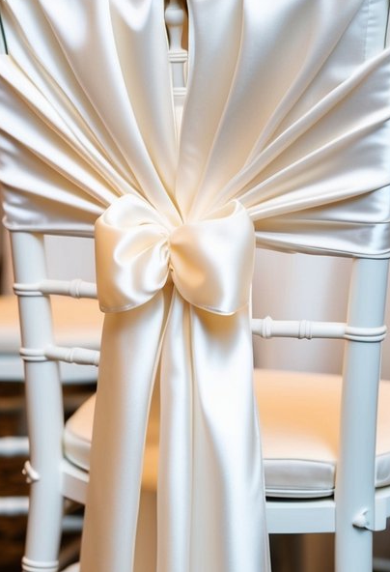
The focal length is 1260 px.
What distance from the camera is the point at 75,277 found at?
7.06 feet

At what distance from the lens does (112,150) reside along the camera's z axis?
4.80 feet

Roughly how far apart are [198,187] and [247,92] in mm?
124

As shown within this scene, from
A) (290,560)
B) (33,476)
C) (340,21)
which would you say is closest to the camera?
(340,21)

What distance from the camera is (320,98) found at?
4.52 feet

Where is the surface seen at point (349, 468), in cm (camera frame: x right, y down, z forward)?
(18, 21, 143)

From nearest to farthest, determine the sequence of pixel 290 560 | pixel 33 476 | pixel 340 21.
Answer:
pixel 340 21 < pixel 33 476 < pixel 290 560

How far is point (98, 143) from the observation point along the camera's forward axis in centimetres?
147

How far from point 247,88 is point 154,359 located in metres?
0.32

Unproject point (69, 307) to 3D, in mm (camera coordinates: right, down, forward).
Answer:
(-242, 42, 2428)

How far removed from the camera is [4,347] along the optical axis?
7.09 ft

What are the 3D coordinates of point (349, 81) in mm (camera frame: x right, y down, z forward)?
(164, -215, 1345)

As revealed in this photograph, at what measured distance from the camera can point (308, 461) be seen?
57.3 inches

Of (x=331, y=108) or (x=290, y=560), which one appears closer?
(x=331, y=108)

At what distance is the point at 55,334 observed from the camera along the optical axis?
2.21 m

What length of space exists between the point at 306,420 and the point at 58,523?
1.14 ft

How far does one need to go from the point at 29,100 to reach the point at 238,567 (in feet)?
1.93

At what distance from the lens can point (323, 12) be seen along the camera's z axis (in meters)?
1.34

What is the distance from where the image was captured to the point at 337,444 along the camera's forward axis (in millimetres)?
1486

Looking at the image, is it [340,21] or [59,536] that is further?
[59,536]

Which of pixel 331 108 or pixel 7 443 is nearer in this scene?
pixel 331 108

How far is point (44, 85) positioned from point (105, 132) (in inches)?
3.8

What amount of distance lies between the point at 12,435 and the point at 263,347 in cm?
162
